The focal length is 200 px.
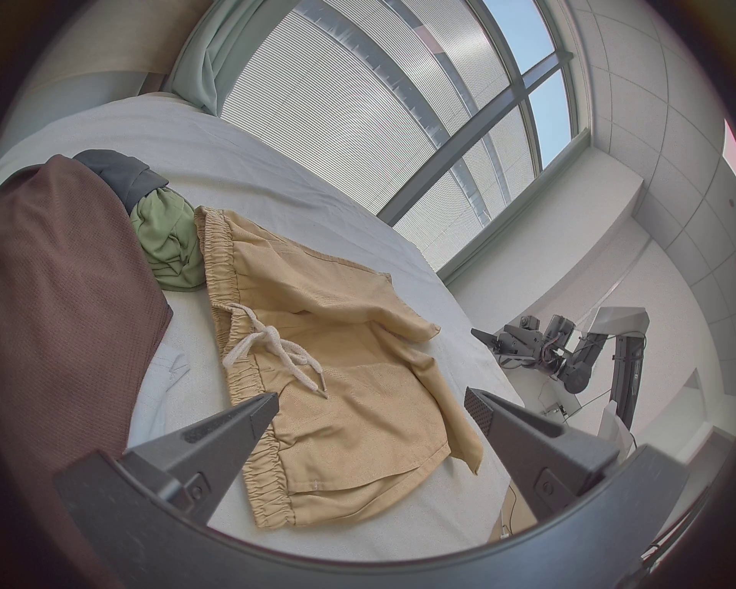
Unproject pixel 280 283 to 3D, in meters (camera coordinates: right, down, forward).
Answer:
(-0.087, -0.012, 0.187)

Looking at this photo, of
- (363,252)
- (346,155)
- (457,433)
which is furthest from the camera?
(346,155)

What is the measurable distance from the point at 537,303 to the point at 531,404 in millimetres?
1331

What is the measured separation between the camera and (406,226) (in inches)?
62.76

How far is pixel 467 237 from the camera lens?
6.263ft

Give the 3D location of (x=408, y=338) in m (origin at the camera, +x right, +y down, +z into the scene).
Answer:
(0.077, 0.083, 0.374)

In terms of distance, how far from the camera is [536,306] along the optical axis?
5.604ft

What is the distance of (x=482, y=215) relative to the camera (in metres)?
1.748

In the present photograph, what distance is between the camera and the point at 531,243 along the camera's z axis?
1624 millimetres

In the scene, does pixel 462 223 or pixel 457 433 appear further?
pixel 462 223

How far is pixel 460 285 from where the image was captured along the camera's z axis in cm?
205.0

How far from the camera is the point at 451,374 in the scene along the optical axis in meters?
0.451

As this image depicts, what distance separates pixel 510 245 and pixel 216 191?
2322mm

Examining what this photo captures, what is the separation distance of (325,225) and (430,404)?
49.1cm

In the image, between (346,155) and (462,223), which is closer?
(346,155)

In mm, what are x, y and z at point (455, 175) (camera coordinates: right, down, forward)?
(690, -947, 1339)

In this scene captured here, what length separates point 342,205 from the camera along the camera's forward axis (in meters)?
0.854

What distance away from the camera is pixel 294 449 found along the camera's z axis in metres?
0.129

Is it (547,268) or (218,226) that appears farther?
(547,268)

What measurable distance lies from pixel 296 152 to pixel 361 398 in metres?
1.236

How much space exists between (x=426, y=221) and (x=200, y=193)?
1.641 metres

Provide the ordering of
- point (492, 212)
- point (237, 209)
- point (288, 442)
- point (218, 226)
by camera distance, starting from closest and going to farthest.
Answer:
point (288, 442) < point (218, 226) < point (237, 209) < point (492, 212)

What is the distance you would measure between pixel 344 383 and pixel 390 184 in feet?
4.726
